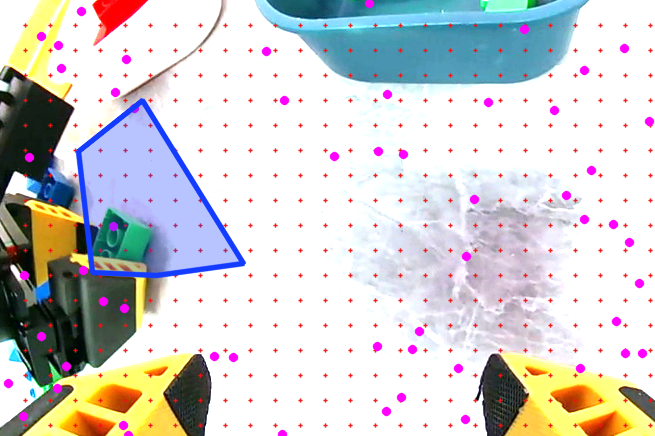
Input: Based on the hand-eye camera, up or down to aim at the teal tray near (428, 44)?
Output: up
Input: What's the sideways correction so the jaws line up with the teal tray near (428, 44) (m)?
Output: right by 0.032 metres
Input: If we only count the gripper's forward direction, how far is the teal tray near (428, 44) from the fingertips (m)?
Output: approximately 0.099 metres
